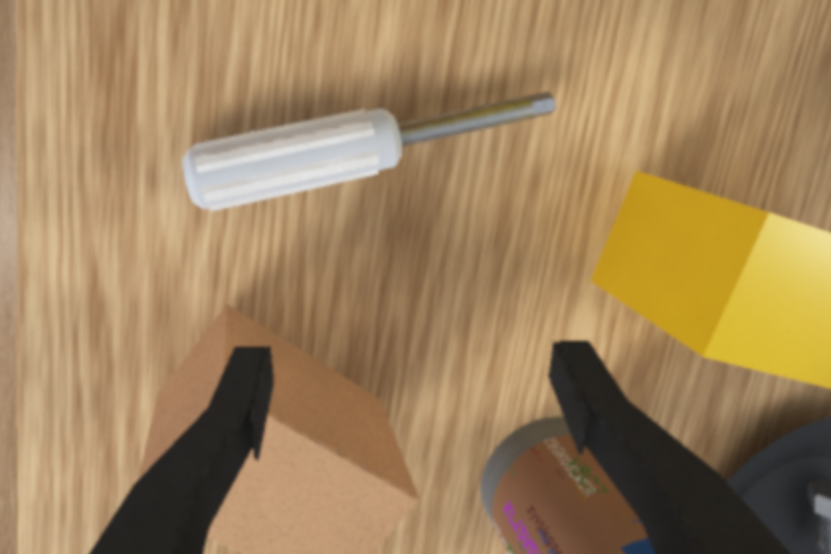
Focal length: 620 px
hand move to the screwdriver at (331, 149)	left by 2.5 centimetres; up by 3.3 centimetres; forward by 7.7 centimetres
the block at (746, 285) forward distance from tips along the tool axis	4.7 centimetres
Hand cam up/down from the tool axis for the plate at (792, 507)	down
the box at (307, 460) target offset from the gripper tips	left by 3.2 centimetres; down by 5.3 centimetres; forward by 1.5 centimetres
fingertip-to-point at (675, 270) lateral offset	right by 10.8 centimetres
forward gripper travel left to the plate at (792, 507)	10.7 centimetres
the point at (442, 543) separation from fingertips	19.0 centimetres
